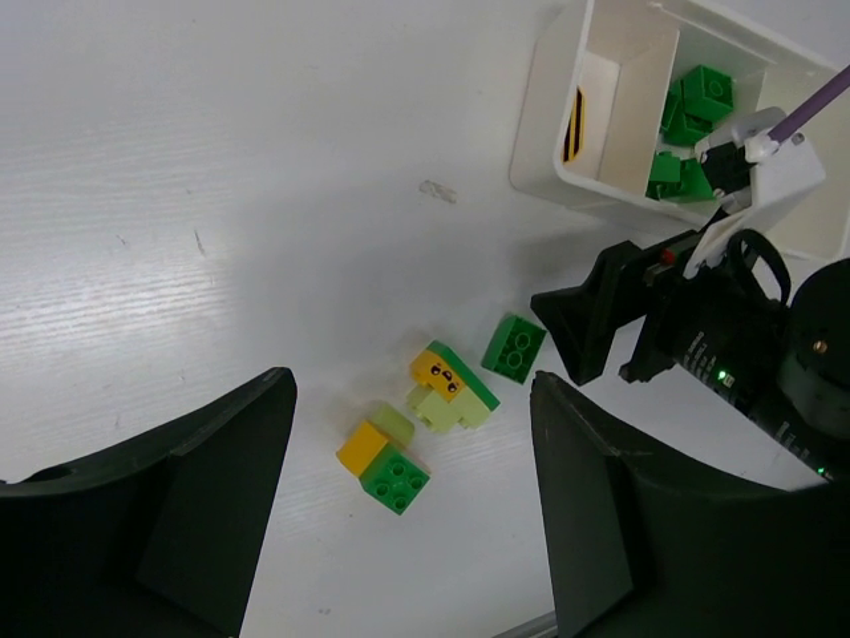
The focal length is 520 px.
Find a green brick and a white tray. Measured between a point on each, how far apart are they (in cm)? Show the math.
Green brick: at (511, 346), depth ~ 41.2 cm
White tray: at (545, 106), depth ~ 35.8 cm
Difference across the image ~ 16.8 cm
Depth difference = 41.2 - 35.8 = 5.4 cm
Straight-line distance = sqrt(difference across the image**2 + depth difference**2) = sqrt(16.8**2 + 5.4**2) = 17.6 cm
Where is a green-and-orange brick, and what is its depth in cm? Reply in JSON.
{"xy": [385, 467], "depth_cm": 32.9}
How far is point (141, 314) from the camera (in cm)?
34.6
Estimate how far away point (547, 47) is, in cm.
37.8
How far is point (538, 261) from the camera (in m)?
0.43
